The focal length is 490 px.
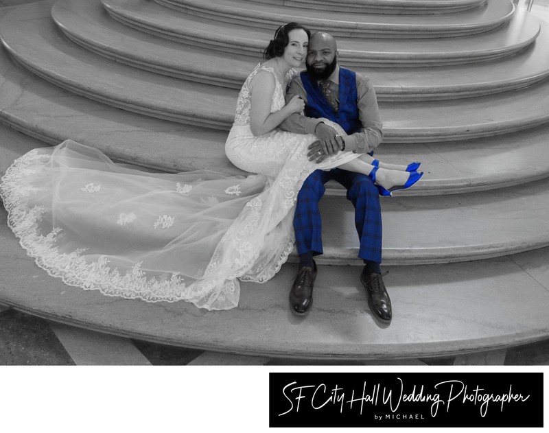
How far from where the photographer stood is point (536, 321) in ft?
7.72

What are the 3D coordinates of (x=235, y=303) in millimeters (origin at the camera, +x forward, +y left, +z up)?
(2291, 184, -407)

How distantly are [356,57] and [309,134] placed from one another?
168 centimetres

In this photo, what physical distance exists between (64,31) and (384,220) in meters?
3.35

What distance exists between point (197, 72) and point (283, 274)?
189 cm

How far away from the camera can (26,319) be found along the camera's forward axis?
2.36 meters

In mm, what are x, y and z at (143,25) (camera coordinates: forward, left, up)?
(4230, 1134, 1652)

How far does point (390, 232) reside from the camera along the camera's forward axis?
272 cm

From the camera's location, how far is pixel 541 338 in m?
2.34

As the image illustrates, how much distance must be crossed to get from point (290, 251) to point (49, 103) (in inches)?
88.1

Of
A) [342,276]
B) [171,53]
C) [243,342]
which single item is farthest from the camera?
[171,53]

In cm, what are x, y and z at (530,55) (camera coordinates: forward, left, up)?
(462, -241, 151)

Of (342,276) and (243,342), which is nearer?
(243,342)

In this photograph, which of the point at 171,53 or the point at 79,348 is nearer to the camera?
the point at 79,348

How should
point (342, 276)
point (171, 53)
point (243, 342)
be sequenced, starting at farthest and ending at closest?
point (171, 53) > point (342, 276) > point (243, 342)

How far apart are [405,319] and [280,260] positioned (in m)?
0.66

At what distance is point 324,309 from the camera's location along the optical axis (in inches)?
92.2

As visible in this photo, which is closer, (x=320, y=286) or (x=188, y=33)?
(x=320, y=286)

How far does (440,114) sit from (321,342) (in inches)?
86.7

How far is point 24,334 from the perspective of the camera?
7.47ft

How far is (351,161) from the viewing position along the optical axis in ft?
8.34

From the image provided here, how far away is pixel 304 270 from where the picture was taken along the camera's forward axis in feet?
7.79

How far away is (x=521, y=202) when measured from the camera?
308 centimetres
